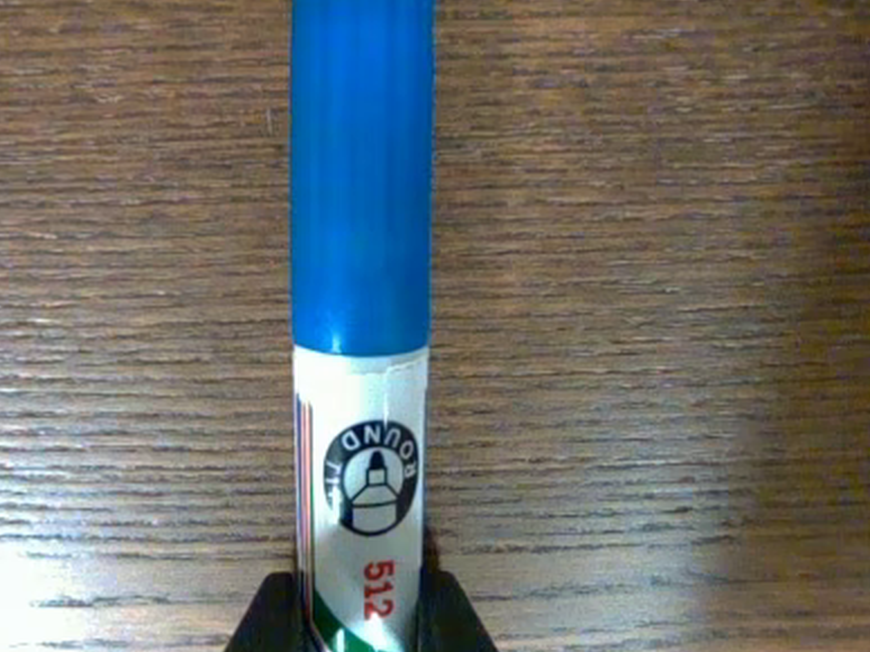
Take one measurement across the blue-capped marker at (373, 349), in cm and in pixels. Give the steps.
Actual span ≈ 1.4 cm
Endpoints: (296, 348), (426, 350)
Span in pixels = √((426 - 296)² + (350 - 348)²) = 130 px
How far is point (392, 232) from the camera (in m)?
0.072
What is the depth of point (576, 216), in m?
0.086
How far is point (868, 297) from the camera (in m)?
0.087
